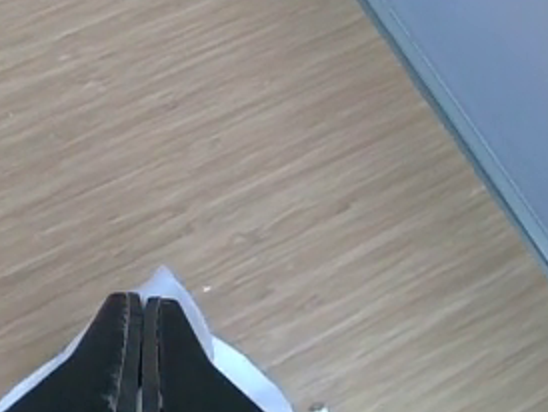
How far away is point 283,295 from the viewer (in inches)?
17.11

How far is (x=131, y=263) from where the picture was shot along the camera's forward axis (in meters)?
0.42

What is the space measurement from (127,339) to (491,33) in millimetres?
413

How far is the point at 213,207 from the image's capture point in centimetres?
44.4

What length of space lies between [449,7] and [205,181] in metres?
0.19

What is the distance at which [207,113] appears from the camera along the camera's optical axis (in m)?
0.47

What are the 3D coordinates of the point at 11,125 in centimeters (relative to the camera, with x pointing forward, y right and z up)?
(43.5, -15.1, 4.7)

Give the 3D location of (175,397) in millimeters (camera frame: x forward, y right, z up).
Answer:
(93, -12, -23)

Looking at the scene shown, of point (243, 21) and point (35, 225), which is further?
point (243, 21)

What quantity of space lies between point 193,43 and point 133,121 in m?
0.07

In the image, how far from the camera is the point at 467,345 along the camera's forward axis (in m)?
0.45

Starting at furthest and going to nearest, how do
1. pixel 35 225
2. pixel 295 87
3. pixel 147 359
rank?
pixel 295 87 > pixel 35 225 > pixel 147 359

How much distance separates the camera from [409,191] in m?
0.47

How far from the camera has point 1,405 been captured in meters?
0.38

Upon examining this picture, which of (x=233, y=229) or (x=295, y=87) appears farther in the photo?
(x=295, y=87)

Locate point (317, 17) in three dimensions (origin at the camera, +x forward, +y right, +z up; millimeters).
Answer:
(506, 25, 119)

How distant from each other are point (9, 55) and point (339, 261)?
227mm

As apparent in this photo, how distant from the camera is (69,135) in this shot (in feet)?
1.45

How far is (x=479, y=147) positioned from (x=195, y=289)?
204 millimetres

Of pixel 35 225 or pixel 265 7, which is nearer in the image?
pixel 35 225

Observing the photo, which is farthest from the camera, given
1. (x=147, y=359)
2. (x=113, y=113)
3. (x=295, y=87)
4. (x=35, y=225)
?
(x=295, y=87)

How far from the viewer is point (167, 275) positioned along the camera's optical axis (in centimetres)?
42.4

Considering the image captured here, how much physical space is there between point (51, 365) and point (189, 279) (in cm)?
8.7
